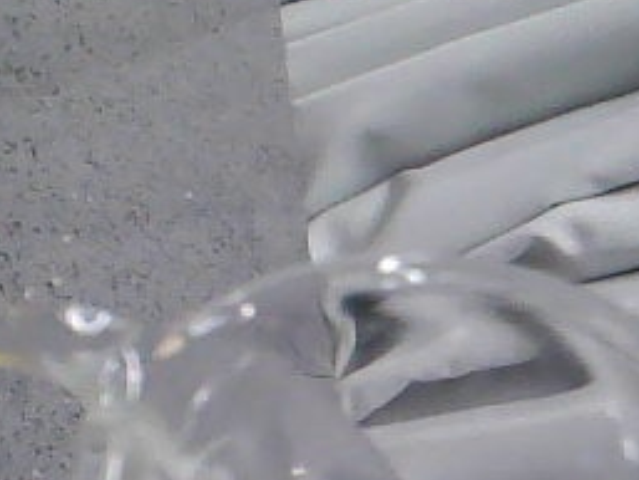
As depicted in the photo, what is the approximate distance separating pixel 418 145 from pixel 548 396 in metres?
0.480

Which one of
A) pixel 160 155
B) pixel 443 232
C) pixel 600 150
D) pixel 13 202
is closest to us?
pixel 13 202

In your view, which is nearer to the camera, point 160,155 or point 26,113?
point 26,113

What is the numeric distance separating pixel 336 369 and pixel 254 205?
438mm

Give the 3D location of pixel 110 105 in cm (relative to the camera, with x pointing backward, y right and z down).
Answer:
(-49.0, -8.1, -5.2)

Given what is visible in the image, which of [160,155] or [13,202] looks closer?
[13,202]

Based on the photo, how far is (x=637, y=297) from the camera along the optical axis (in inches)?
21.30

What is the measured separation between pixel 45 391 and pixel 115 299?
0.189 feet

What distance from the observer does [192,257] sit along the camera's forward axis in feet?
1.722

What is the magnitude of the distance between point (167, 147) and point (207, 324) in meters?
0.404

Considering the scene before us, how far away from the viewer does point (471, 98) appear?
1.976 ft

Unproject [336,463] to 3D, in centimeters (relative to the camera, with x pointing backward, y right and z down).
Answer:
(-12.1, 0.2, 2.2)

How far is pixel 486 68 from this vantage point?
0.594 metres

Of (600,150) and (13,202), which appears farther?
(600,150)

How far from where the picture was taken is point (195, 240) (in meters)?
0.530

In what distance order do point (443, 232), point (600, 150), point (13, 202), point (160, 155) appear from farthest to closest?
point (443, 232) > point (600, 150) > point (160, 155) > point (13, 202)

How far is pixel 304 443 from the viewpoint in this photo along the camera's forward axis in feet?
0.393

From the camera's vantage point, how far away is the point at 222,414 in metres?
0.114

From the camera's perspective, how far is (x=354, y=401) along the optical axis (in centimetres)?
14.7

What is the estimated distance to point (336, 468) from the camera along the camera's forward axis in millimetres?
121

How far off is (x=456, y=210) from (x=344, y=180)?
0.241 ft

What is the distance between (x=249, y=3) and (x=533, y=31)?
0.146m

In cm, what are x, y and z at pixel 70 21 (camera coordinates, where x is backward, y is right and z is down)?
(-47.6, -9.3, -8.2)
